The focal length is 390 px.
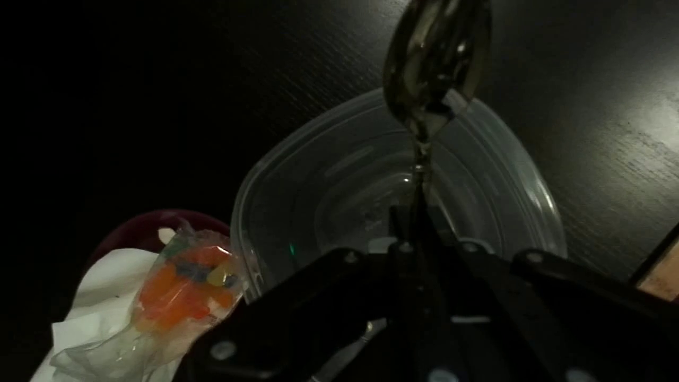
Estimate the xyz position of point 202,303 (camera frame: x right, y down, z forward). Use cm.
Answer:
(-10.1, 8.1, 28.4)

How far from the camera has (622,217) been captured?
0.840 feet

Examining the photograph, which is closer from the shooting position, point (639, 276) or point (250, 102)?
point (639, 276)

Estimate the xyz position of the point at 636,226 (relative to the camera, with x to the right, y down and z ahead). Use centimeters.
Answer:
(19.2, 2.2, 25.4)

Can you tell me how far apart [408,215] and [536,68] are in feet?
0.603

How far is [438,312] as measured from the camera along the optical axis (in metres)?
0.090

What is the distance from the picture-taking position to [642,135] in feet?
0.838

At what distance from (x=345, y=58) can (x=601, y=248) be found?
225 millimetres

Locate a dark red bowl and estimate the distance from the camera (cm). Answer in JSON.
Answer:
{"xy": [153, 223], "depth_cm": 32.3}

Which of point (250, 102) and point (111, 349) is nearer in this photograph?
point (111, 349)

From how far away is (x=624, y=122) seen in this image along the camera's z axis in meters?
0.258

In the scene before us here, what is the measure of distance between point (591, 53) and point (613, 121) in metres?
0.049

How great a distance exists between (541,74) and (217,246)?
26.5cm

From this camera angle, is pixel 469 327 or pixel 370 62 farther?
pixel 370 62

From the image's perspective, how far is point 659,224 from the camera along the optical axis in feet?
0.824

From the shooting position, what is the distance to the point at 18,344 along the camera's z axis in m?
0.362

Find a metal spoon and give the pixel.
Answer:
[440,58]

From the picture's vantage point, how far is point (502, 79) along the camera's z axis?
0.907 feet

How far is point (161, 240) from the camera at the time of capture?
32.6 cm
